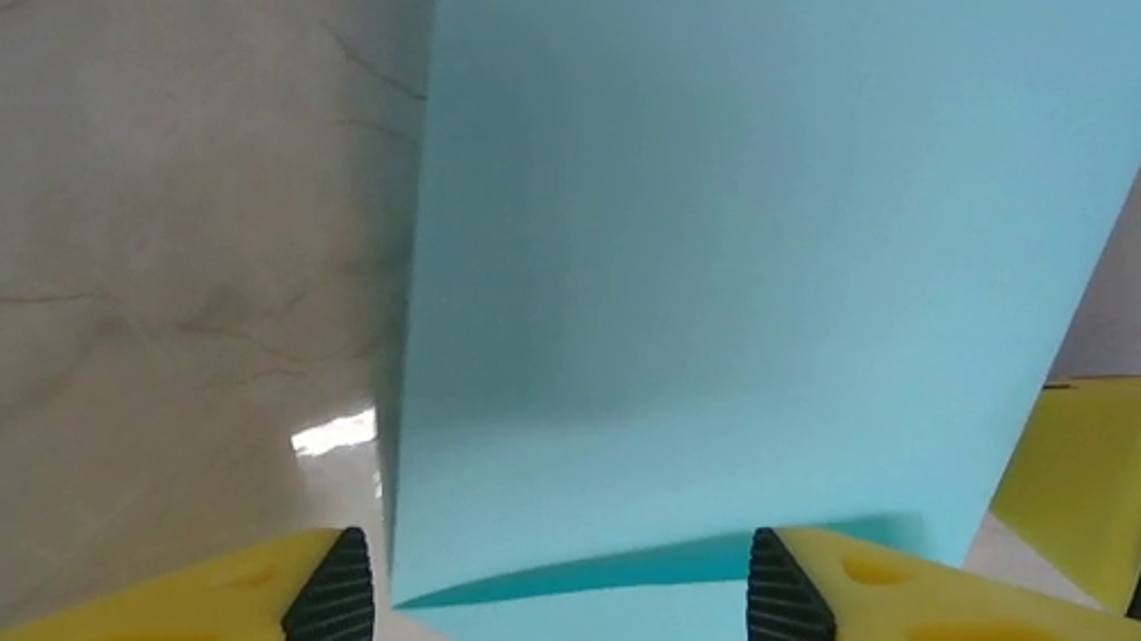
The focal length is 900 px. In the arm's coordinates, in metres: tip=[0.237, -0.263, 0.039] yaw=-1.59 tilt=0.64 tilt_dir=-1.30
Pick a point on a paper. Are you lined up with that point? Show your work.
Paper: at (814, 37)
Spot straight below the gripper: (463, 490)
Offset right in the picture ≈ 0.040 m
Offset up in the picture ≈ 0.053 m
Picture right, in the arm's axes = (cos(yaw), sin(yaw)) = (cos(-1.59), sin(-1.59)) = (-0.019, -1.000)
Picture up, in the arm's axes = (-sin(yaw), cos(yaw)) = (1.000, -0.019)
Move = offset right × picture right + offset up × picture up = 0.040 × (-0.019, -1.000) + 0.053 × (1.000, -0.019) = (0.052, -0.041) m
New position = tip + move = (0.237, -0.263) + (0.052, -0.041) = (0.289, -0.304) m
Length of the move = √(0.052² + (-0.041)²) = 0.066 m
Lined up (within 0.02 m)? 0.066 ≥ 0.02, so no
